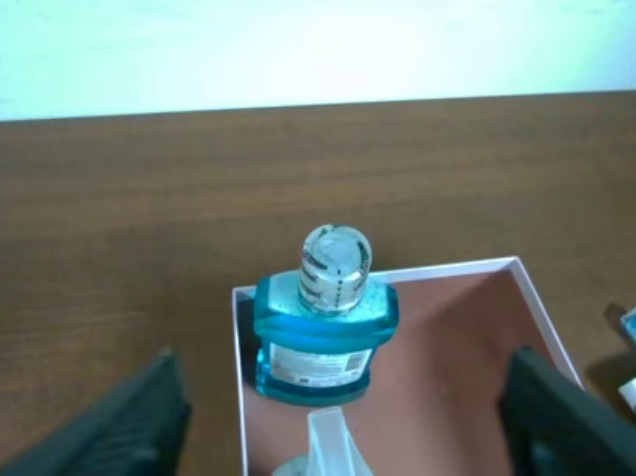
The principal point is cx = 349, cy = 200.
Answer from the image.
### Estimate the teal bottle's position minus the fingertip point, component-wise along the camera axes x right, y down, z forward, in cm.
-0.9, 2.5, 15.6

